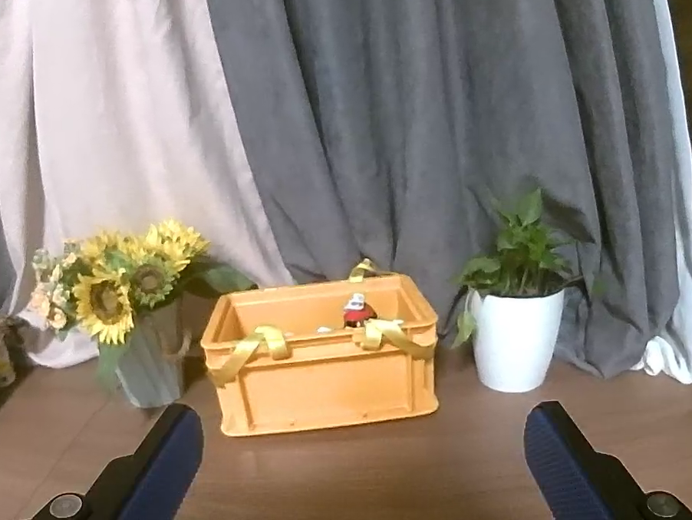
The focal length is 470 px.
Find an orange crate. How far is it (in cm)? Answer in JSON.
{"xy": [325, 361], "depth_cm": 56.9}
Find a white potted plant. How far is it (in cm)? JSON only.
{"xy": [516, 320], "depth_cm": 59.5}
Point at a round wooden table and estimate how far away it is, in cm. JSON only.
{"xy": [355, 515], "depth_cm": 45.2}
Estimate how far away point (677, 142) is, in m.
0.55
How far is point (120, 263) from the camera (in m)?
0.56
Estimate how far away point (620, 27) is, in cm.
49.8
